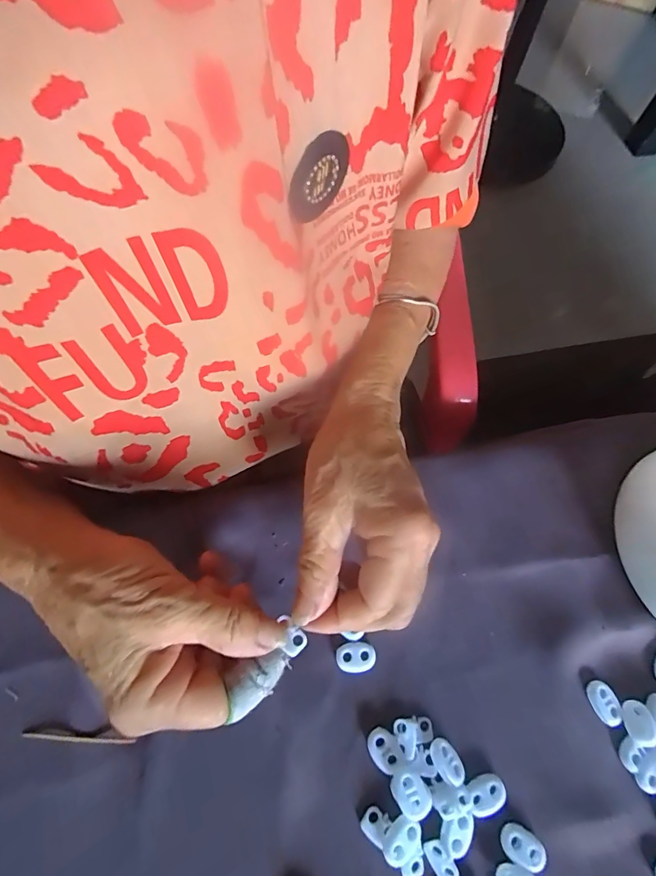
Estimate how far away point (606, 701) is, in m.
0.245
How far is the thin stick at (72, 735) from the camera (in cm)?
22.9
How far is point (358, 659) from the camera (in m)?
0.251
